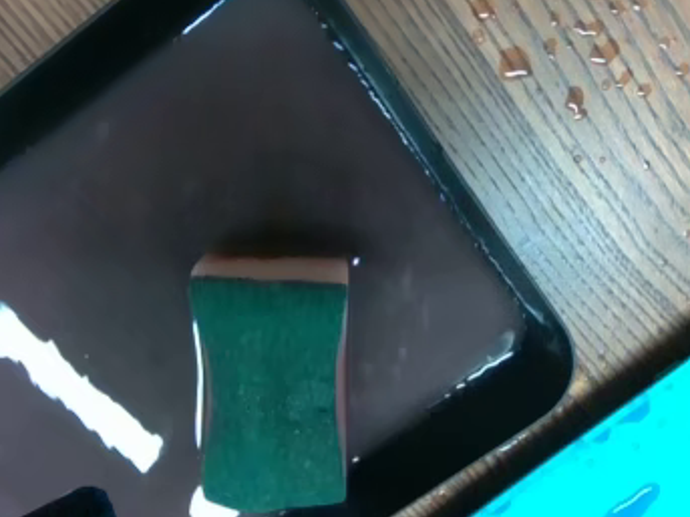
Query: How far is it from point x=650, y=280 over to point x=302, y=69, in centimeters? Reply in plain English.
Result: The estimated distance from point x=302, y=69 to point x=650, y=280 is 16.0 cm.
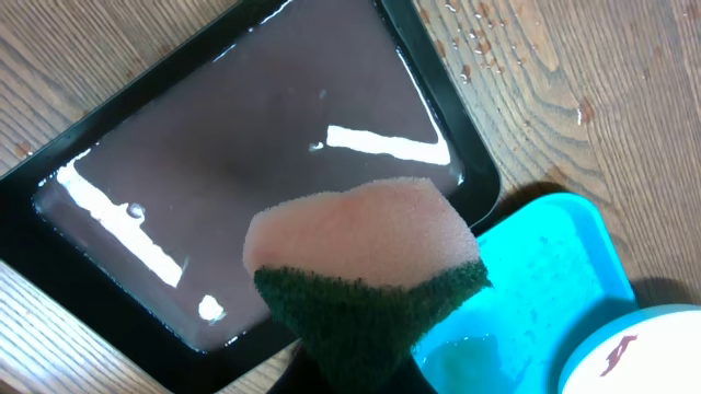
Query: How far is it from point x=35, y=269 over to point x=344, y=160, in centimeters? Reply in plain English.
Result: The estimated distance from point x=344, y=160 to point x=35, y=269 is 20.1 cm.
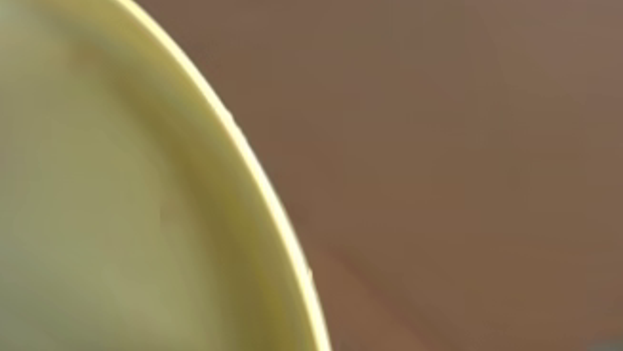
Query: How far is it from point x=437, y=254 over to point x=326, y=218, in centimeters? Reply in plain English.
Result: The estimated distance from point x=326, y=218 to point x=437, y=254 is 12.3 cm.
